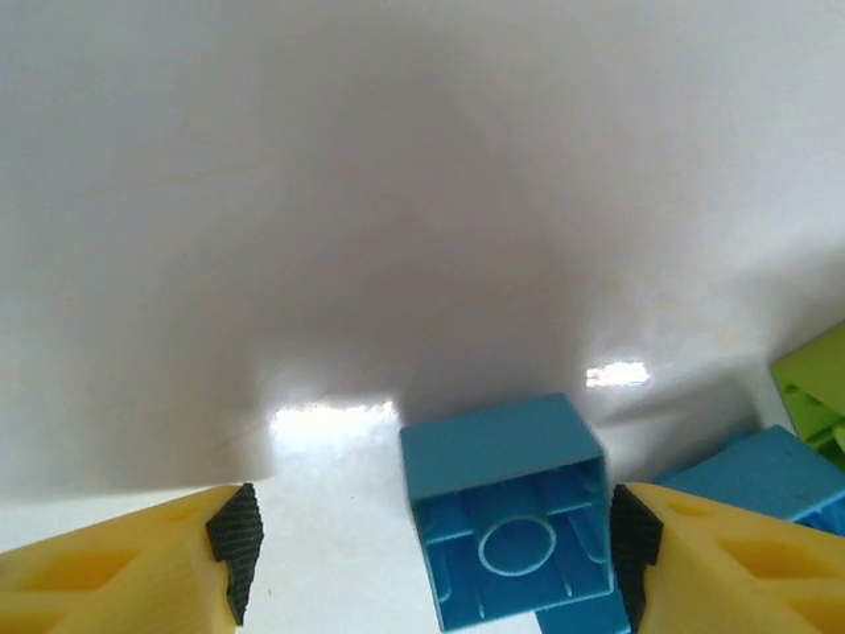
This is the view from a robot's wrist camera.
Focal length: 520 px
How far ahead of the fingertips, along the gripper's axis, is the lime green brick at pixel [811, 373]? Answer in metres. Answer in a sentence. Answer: The forward distance from the fingertips along the tool axis to the lime green brick at pixel [811, 373] is 0.018 m.
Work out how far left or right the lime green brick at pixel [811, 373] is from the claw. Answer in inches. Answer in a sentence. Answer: Lining my fingers up with the lime green brick at pixel [811, 373] takes a sideways move of 2.9 in right.
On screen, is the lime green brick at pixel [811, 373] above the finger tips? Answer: Yes.
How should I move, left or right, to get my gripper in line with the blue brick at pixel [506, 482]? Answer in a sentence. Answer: In this image, the blue brick at pixel [506, 482] sits on the gripper's right.
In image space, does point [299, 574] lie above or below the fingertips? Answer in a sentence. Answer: Point [299, 574] appears below the fingertips in the picture.
